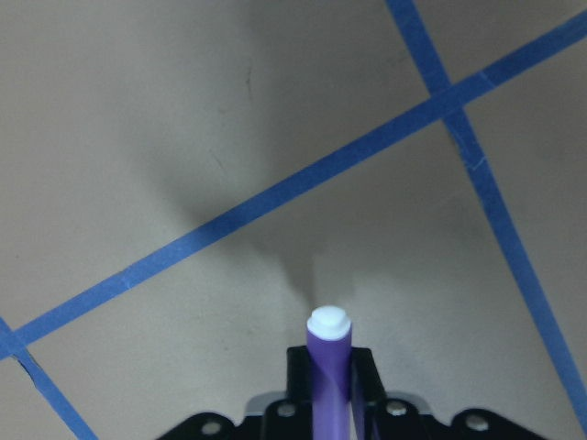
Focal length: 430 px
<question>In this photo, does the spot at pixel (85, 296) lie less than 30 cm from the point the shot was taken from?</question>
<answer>Yep.</answer>
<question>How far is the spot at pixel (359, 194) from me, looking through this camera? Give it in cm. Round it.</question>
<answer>Its depth is about 20 cm.</answer>
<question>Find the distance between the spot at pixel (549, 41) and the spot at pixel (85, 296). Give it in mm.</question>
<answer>Around 241 mm.</answer>
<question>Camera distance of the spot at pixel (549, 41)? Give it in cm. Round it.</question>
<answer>It's roughly 18 cm from the lens.</answer>
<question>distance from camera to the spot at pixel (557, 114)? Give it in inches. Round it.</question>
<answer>7 in or so.</answer>
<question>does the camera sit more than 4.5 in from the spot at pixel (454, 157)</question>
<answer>Yep.</answer>
